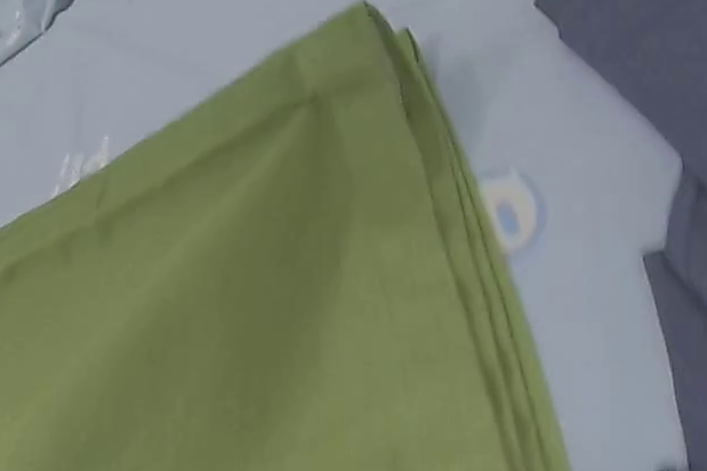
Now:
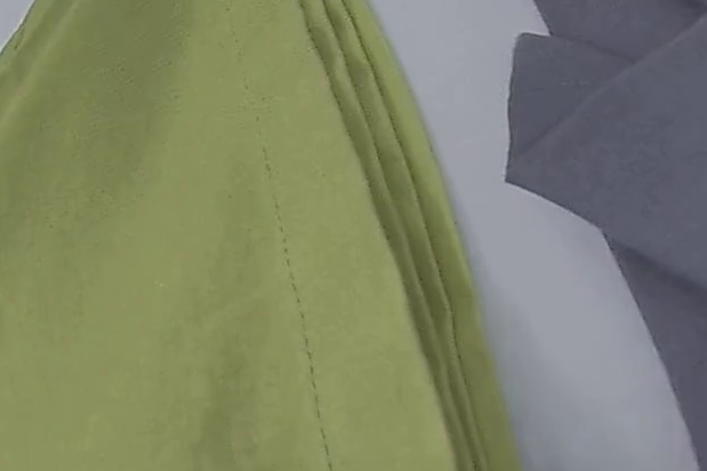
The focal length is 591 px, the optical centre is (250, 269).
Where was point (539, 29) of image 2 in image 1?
[680, 461]
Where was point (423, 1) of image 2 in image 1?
[585, 382]
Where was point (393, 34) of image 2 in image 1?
[553, 403]
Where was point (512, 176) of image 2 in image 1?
out of view
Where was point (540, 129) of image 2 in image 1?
out of view
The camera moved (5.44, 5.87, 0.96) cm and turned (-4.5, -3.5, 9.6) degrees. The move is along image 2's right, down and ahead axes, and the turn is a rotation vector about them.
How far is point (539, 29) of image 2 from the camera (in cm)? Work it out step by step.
Same point in image 1: (680, 461)
Lens distortion: too large to triangulate
Depth by eye ≈ 9.5 cm
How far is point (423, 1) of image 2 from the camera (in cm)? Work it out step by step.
Same point in image 1: (585, 382)
Lens distortion: too large to triangulate
Depth by eye ≈ 11.5 cm
